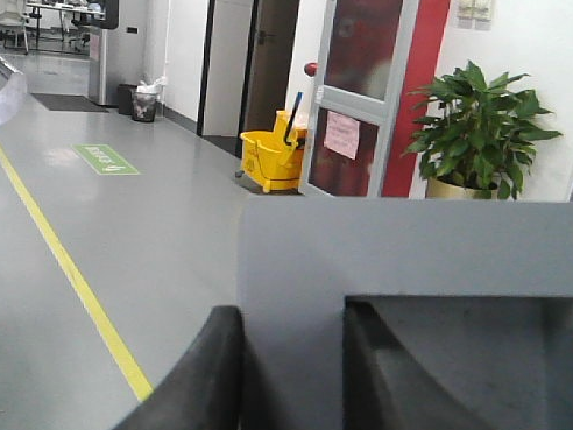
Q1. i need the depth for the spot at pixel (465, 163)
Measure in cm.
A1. It's about 238.7 centimeters away.

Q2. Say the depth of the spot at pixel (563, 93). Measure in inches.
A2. Its depth is about 93.3 inches.

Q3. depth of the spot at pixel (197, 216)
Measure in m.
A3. I'd say 3.175 meters.

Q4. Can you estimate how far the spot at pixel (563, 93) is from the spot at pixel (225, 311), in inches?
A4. Estimated: 101.8 inches.

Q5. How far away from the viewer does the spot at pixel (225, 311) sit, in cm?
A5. The depth is 11.5 centimeters.

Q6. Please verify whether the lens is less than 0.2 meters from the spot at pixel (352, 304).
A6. yes

